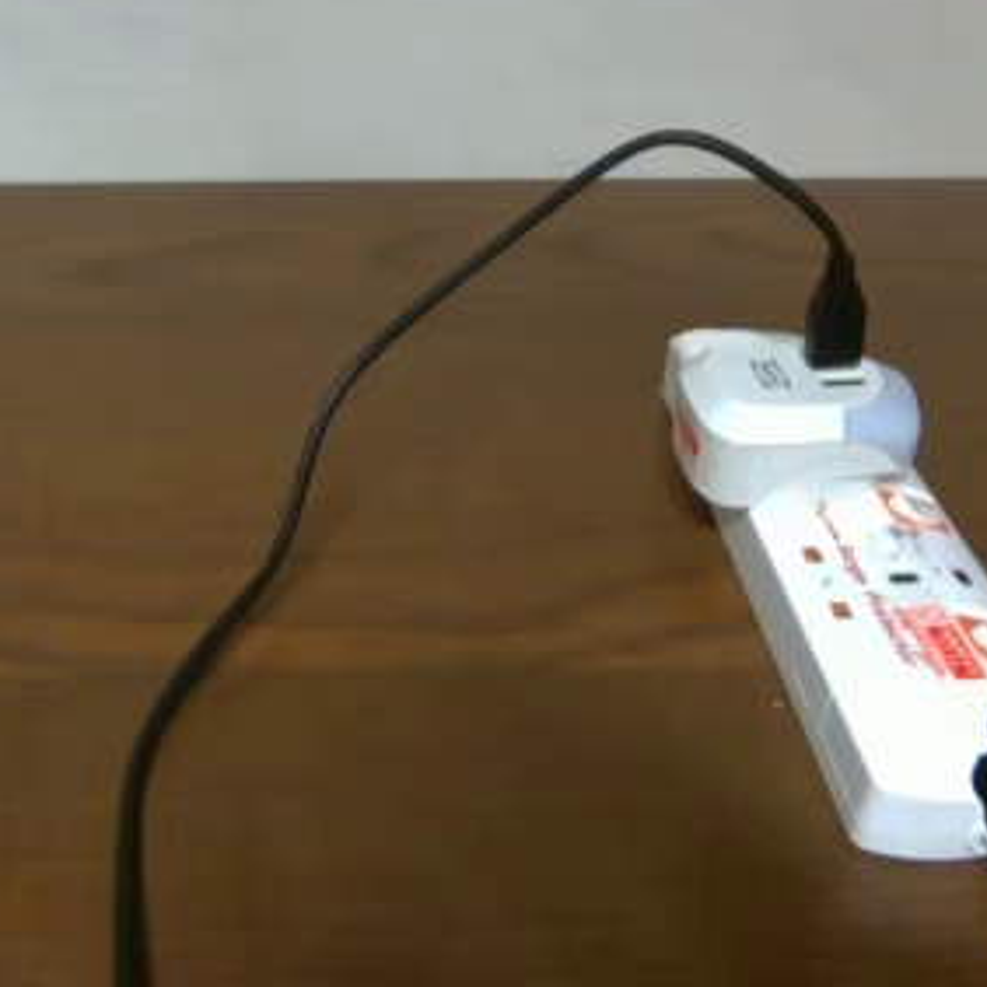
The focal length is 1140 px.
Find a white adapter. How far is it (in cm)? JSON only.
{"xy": [883, 614], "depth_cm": 30.3}
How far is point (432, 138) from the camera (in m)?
0.60
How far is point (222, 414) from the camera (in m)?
0.42
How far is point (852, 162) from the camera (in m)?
0.62
